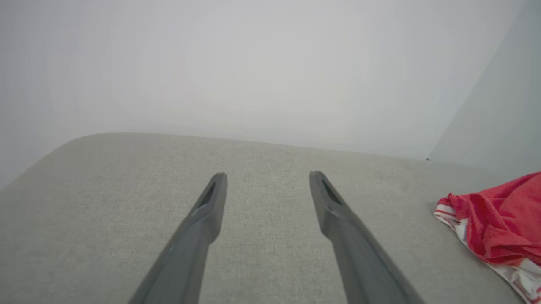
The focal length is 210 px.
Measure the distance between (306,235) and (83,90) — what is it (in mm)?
606

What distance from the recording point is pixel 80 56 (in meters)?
0.452

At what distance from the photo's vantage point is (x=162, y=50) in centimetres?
47.0

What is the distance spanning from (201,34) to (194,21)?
0.028m

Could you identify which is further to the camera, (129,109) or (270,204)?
(129,109)

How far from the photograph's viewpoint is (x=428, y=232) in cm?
26.5

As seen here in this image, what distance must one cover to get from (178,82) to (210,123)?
12.9 centimetres

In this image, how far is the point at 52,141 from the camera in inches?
21.23

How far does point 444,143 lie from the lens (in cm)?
72.1

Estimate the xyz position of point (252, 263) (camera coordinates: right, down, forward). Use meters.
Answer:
(-0.016, 0.117, 0.202)

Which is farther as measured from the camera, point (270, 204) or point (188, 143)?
point (188, 143)

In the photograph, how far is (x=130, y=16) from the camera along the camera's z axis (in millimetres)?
423

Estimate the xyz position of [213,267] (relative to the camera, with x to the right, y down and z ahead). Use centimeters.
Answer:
(-5.3, 11.6, 19.4)

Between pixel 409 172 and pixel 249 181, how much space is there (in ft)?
1.002

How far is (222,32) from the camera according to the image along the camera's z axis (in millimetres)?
463

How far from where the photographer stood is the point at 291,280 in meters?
0.193

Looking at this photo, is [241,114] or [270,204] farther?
[241,114]

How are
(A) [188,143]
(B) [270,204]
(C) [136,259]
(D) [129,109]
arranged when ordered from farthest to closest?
(D) [129,109], (A) [188,143], (B) [270,204], (C) [136,259]

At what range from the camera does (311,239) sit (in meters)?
0.235

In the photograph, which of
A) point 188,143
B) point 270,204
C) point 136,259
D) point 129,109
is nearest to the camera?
point 136,259

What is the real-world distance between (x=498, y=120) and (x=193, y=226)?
105.4cm

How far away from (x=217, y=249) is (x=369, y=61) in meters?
0.556

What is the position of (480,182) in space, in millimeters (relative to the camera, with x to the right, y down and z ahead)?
(429, 76, 402)
